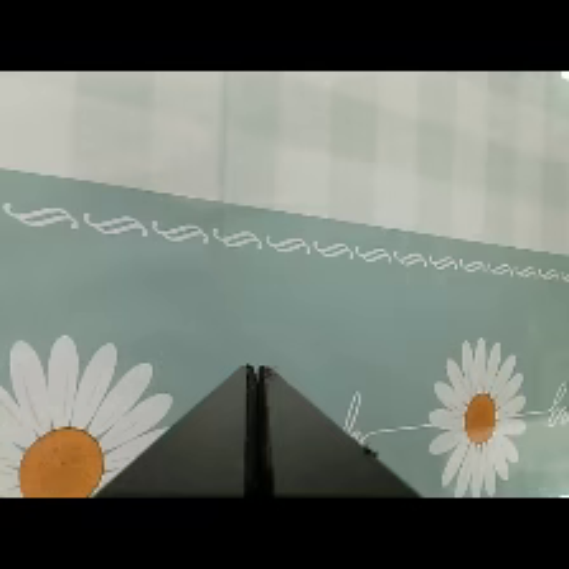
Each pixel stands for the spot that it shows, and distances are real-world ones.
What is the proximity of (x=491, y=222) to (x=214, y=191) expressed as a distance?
24.7cm

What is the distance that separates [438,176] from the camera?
43.3cm

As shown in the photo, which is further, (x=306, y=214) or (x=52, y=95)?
(x=306, y=214)

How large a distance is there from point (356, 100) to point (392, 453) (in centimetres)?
23.3

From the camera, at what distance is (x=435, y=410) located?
1.426 ft

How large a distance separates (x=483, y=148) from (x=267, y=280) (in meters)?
0.225

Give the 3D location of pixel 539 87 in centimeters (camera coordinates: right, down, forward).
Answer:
(22.7, -17.1, 50.4)

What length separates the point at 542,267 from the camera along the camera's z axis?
0.511m

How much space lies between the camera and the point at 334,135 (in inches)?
14.78

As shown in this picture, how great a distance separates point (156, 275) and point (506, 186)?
309 mm

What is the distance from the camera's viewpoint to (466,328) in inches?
17.86

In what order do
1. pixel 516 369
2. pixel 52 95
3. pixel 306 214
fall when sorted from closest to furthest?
pixel 52 95
pixel 306 214
pixel 516 369

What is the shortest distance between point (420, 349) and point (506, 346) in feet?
0.337

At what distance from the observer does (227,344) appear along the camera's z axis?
333 mm

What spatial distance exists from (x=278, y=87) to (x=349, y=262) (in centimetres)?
11.4

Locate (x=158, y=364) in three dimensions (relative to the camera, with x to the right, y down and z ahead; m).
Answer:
(-0.054, 0.035, 0.309)

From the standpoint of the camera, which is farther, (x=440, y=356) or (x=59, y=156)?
(x=440, y=356)

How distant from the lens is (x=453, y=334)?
17.54 inches

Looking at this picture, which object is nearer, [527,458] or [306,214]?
[306,214]

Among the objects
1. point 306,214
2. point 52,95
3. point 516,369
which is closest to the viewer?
point 52,95

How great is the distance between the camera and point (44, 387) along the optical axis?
27.6cm

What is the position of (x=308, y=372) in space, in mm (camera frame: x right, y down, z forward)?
(26, 47, 367)

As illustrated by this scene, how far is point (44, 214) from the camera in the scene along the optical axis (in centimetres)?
27.6
